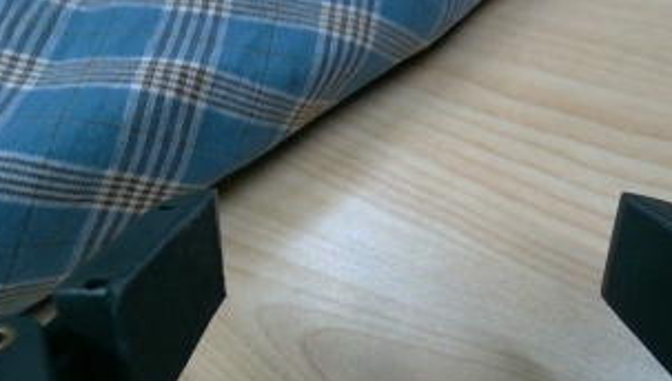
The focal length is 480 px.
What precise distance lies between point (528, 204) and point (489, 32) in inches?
3.52

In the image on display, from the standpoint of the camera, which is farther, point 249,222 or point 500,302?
point 249,222

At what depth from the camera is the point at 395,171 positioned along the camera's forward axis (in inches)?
6.05

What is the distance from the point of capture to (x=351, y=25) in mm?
151

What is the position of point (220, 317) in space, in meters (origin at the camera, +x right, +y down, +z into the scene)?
(-0.030, 0.034, 0.128)

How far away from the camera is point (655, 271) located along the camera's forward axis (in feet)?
0.241

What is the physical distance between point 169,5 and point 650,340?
142mm

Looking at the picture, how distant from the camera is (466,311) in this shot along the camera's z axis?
122 millimetres

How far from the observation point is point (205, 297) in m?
0.093

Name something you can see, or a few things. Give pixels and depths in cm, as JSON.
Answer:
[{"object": "cloth", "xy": [138, 71], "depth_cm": 12.8}]

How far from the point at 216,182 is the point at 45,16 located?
2.59 inches

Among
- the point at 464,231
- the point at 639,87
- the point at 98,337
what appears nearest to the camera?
the point at 98,337

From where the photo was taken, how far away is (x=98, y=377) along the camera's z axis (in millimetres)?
69

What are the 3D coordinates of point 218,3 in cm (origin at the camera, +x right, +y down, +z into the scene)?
(-3.4, -5.4, 14.2)

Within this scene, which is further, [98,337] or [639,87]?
[639,87]

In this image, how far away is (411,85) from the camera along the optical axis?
179mm

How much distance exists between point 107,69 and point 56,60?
0.050 ft

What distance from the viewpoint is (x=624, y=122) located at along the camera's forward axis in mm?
152
